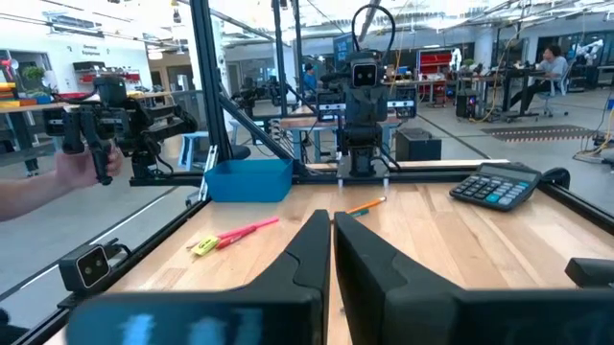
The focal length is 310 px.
Given the surface at x=182, y=176 and the surface at x=255, y=48, return the one farther from the camera.
The surface at x=255, y=48
Does the gap between the lens and the surface at x=216, y=78 exceed 2000 mm? Return a boolean.
False
Determine whether the surface at x=569, y=111 or the surface at x=357, y=61 is closer to the camera.
The surface at x=357, y=61
